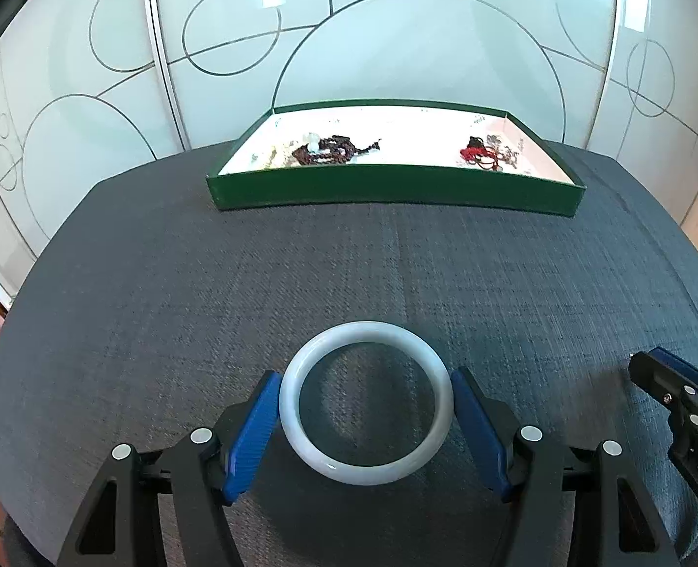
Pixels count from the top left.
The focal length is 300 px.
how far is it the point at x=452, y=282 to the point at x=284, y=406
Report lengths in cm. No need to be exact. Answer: Around 12cm
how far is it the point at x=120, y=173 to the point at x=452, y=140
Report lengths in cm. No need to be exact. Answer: Around 53cm
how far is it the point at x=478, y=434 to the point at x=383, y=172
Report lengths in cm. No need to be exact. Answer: Around 19cm
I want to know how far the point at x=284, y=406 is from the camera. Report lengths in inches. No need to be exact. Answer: Around 4in
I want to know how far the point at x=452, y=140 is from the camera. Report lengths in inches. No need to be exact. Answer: Around 13in
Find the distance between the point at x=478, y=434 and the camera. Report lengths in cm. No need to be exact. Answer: Around 8cm
